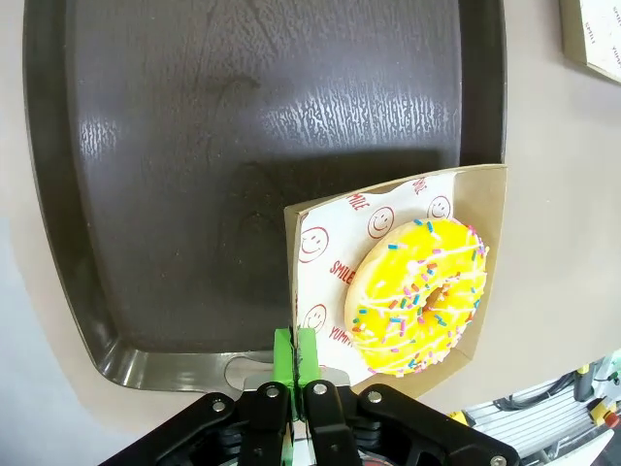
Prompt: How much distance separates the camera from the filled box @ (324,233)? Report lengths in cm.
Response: 15.2 centimetres

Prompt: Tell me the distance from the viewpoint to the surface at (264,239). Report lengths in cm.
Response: 22.3 centimetres

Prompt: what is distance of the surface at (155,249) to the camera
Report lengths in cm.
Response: 21.9 centimetres

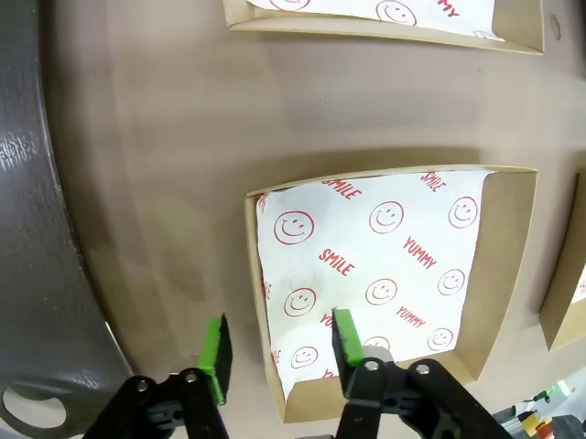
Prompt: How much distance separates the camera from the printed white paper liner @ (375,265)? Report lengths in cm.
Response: 16.9 centimetres

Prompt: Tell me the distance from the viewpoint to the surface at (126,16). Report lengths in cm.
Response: 11.1 centimetres

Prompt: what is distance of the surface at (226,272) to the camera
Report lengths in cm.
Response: 16.5 centimetres

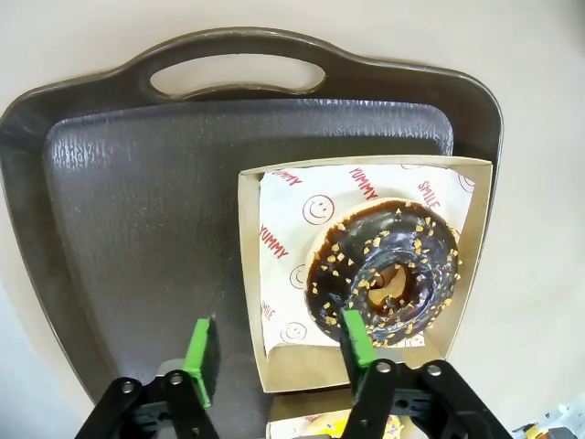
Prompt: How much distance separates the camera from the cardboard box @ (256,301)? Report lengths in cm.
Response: 18.9 centimetres

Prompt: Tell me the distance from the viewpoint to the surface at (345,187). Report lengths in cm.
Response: 16.3 centimetres

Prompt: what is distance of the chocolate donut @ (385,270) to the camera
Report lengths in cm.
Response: 17.2 centimetres

